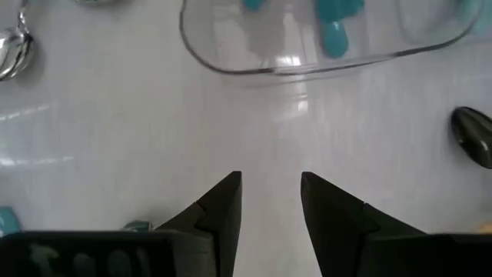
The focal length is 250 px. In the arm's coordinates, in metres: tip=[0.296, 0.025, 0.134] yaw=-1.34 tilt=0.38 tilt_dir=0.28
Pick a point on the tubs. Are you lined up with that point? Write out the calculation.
Tubs: at (265, 40)
Going straight down, the gripper lands at: (262, 160)
Offset right in the picture ≈ 0.003 m
Offset up in the picture ≈ 0.119 m
Picture right, in the arm's axes = (cos(yaw), sin(yaw)) = (cos(-1.34), sin(-1.34)) = (0.229, -0.973)
Picture up, in the arm's axes = (-sin(yaw), cos(yaw)) = (0.973, 0.229)
Move = offset right × picture right + offset up × picture up = 0.003 × (0.229, -0.973) + 0.119 × (0.973, 0.229) = (0.116, 0.024) m
Goal = tip + move = (0.296, 0.025) + (0.116, 0.024) = (0.412, 0.049) m
Distance to move = √(0.116² + 0.024²) = 0.118 m
Lined up (within 0.02 m)? 0.118 ≥ 0.02, so no
